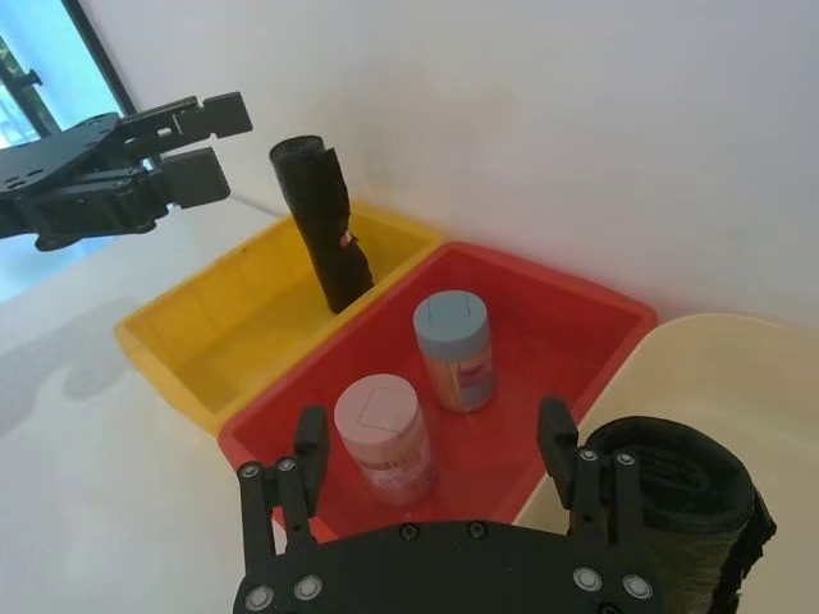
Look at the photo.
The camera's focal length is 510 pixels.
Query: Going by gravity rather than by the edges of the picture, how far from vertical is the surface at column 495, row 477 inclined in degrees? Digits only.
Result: 88
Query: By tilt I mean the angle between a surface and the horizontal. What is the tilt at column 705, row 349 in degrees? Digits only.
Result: 82
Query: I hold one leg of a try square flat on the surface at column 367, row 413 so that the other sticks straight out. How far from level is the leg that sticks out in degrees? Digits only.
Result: 89
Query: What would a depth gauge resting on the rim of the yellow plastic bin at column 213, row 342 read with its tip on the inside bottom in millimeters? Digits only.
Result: 69
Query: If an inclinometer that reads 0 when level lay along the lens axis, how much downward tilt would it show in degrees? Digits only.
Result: 41
